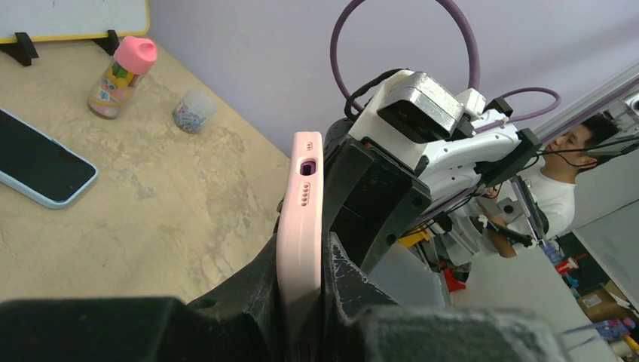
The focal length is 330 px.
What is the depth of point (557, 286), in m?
2.556
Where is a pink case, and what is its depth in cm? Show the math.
Location: (298, 254)
Edge pixels: (277, 245), (321, 246)
Span in the image = sqrt((321 - 277)^2 + (246 - 245)^2) = 44 px
Actual span ≈ 1.2 cm
Distance = focal length * actual span / span in the image = 330 * 1.2 / 44 = 9.0 cm
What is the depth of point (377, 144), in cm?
24.0
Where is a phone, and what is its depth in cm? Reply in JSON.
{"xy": [45, 171], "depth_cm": 35.1}
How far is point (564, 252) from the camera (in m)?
2.756
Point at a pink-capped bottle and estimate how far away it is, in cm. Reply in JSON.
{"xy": [136, 52], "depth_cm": 40.4}
